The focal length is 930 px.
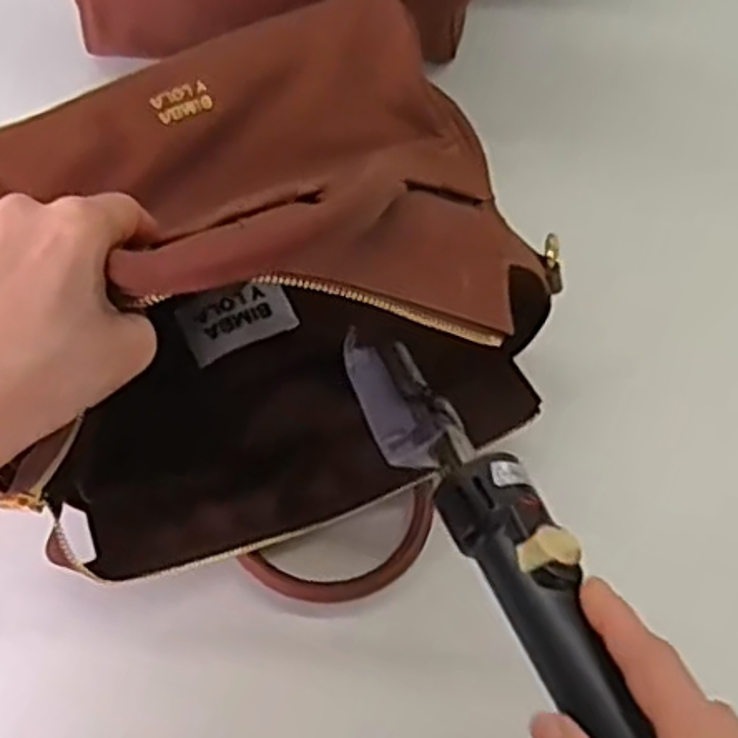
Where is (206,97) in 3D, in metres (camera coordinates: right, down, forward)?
(-0.078, -0.130, 0.446)

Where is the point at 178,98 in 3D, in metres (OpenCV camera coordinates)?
(-0.091, -0.128, 0.442)

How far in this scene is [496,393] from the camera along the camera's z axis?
1.539 ft

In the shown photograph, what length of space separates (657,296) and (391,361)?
18.3 centimetres

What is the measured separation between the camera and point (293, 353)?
496mm

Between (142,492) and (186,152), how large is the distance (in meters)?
0.165

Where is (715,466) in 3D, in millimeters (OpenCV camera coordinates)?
(178, 51, 504)

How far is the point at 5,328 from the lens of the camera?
0.286 metres

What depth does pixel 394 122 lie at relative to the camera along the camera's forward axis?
0.464 metres

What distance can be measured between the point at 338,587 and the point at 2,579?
0.164m

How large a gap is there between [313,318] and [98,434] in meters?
0.131

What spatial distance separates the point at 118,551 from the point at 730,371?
33.6cm

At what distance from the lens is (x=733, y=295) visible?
54.4 cm

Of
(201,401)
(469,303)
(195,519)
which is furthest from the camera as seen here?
(201,401)

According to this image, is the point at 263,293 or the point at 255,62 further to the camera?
the point at 263,293

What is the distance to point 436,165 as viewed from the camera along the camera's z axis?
0.427 m

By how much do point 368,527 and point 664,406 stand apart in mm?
180

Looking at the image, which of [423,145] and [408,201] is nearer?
[408,201]

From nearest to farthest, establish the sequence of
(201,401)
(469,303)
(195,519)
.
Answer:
(469,303)
(195,519)
(201,401)

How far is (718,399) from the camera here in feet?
1.697

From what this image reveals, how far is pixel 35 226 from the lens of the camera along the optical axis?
0.302m

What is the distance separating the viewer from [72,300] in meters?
0.299

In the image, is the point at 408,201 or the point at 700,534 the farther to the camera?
the point at 700,534
